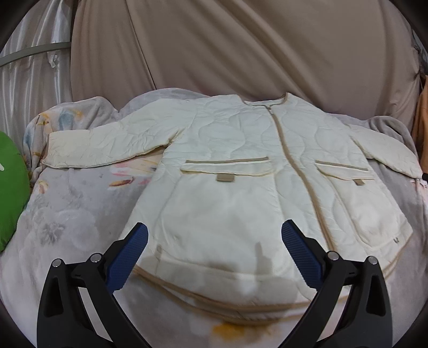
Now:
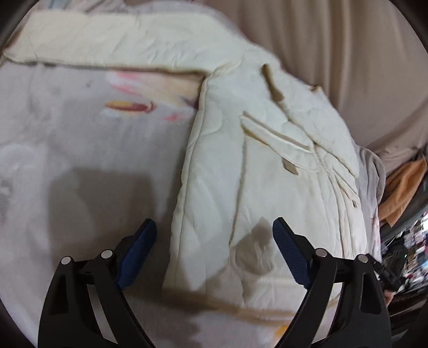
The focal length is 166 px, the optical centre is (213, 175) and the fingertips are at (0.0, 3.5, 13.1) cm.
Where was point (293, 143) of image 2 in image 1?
[243, 161]
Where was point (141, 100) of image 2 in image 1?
[127, 177]
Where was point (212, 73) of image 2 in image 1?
[169, 143]
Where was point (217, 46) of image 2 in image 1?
[169, 122]
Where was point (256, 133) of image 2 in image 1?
[191, 170]
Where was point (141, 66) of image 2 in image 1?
[125, 157]
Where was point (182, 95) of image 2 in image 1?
[151, 166]
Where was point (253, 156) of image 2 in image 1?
[181, 185]
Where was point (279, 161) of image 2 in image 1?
[211, 178]
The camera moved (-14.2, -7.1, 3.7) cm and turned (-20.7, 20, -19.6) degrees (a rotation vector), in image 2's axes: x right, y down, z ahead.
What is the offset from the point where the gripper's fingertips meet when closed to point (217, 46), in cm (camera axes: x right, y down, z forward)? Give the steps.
Same point in image 1: (169, 122)
Lens distortion: large, but it mostly cancels out here
With the camera's turn undone = (169, 122) rotated by (20.7, -20, 19.6) degrees = (121, -6)
Disparity in x = 121 − 217 = -96 px
Pixels from centre = 121 − 213 = -92 px
Depth = (focal length × move right − pixels from centre × move ahead) / disparity = (166 × (-14.2) − (-92) × 3.7) / (-96) = (-2357.2 − (-340.4)) / (-96) = -2016.8 / (-96) = 21.0 cm
Right of the camera ≈ 0.7 cm
Down from the camera ≈ -21.0 cm
Offset = (right, down, depth) − fingertips = (0.7, -21.0, 21.0) − (0.0, 3.5, 13.1) = (0.7, -24.5, 7.9) cm
Would the fingertips close on that exact spot? no
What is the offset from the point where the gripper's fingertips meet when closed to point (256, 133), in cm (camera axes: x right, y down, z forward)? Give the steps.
Same point in image 1: (191, 170)
Lens distortion: small
With the camera's turn undone = (191, 170) rotated by (20.7, -20, 19.6) degrees = (137, 82)
Disparity in x = 137 − 256 = -119 px
Pixels from centre = 137 − 213 = -76 px
Depth = (focal length × move right − pixels from centre × move ahead) / disparity = (166 × (-14.2) − (-76) × 3.7) / (-119) = (-2357.2 − (-281.2)) / (-119) = -2076 / (-119) = 17.4 cm
Right of the camera ≈ 4.8 cm
Down from the camera ≈ -4.6 cm
Offset = (right, down, depth) − fingertips = (4.8, -4.6, 17.4) − (0.0, 3.5, 13.1) = (4.8, -8.1, 4.3) cm
Would the fingertips close on that exact spot? no
